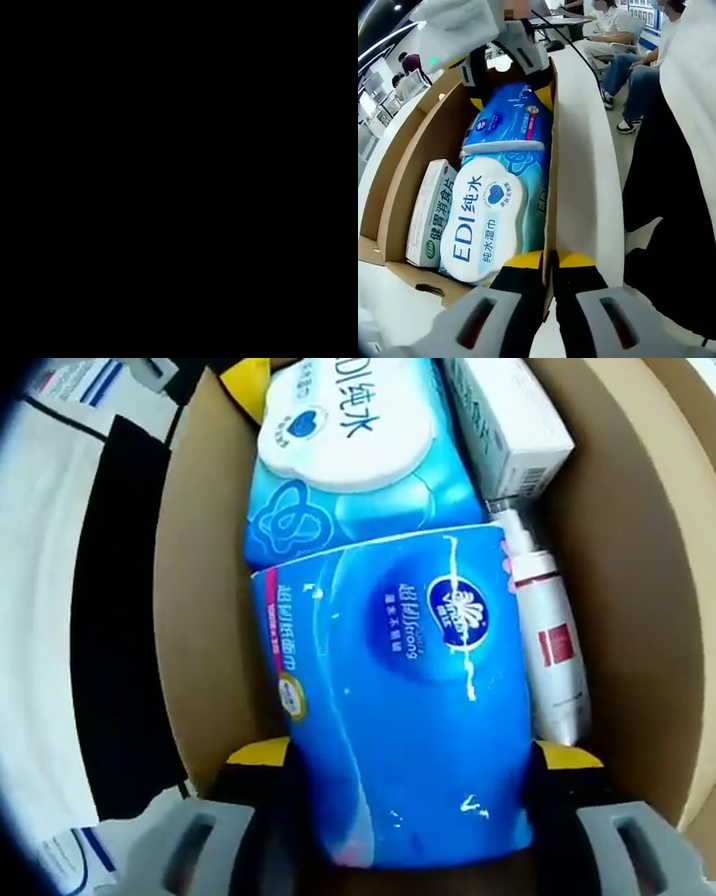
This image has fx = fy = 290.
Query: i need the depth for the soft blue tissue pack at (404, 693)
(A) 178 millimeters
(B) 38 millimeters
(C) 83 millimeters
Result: C
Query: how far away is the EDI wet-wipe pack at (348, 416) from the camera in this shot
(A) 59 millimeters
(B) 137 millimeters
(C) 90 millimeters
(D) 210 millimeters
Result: C
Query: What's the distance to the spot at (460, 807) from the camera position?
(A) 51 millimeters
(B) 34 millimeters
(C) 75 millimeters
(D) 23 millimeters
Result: C
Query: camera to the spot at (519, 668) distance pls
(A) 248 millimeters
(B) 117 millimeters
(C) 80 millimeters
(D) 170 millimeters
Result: C
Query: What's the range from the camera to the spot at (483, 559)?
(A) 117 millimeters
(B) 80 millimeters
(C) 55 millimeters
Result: B
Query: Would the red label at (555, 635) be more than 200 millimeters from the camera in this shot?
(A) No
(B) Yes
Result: A
